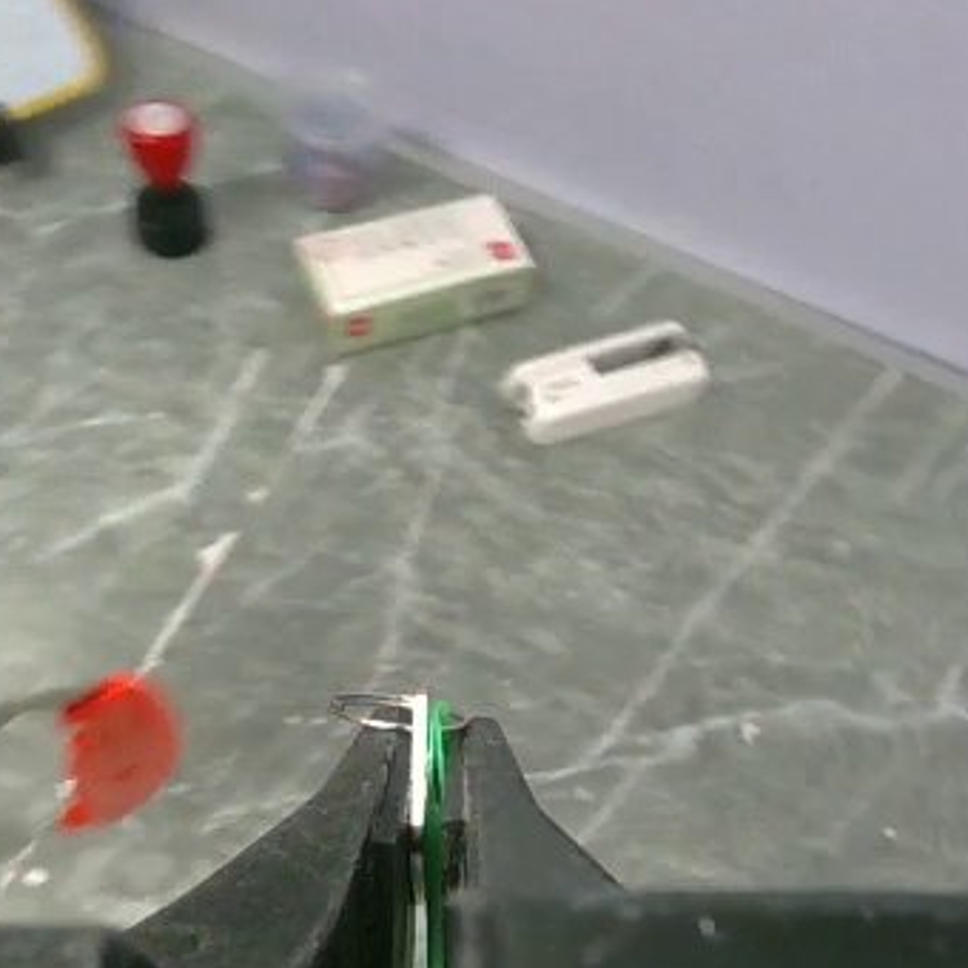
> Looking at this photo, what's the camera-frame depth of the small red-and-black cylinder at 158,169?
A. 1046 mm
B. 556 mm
B
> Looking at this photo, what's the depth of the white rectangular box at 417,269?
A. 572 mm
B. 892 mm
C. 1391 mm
A
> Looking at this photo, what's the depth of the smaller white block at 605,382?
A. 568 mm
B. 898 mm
A
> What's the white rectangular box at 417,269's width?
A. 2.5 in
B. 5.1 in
A
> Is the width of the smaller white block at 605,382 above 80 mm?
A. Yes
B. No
B
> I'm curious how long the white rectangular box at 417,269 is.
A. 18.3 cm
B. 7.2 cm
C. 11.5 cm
C
